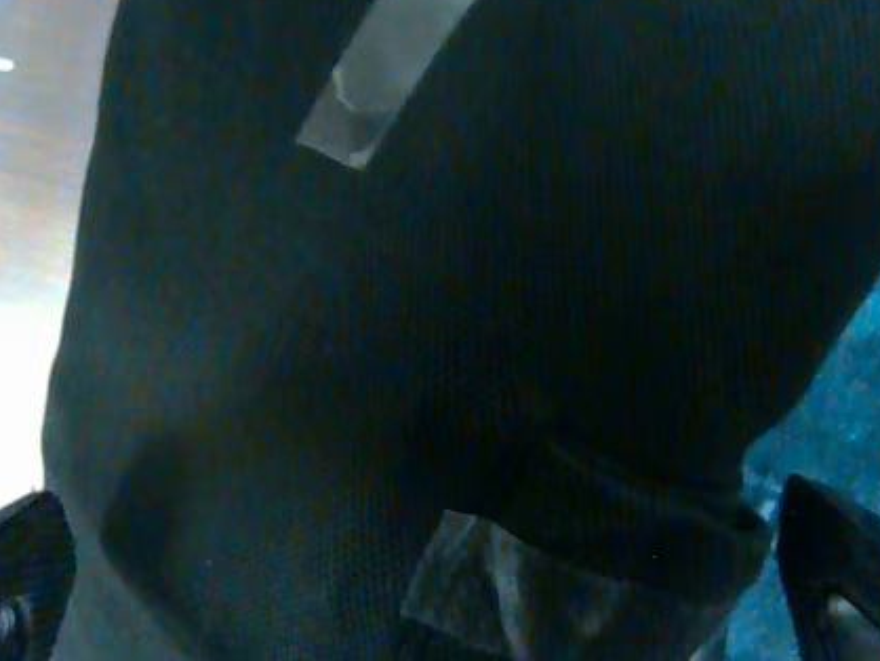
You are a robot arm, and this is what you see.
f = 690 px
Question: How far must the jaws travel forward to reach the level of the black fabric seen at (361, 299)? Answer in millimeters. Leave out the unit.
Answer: 15

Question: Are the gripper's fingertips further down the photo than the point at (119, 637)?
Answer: No

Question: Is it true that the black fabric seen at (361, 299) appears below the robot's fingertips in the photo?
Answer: No

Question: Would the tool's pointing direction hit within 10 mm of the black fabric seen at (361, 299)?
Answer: No

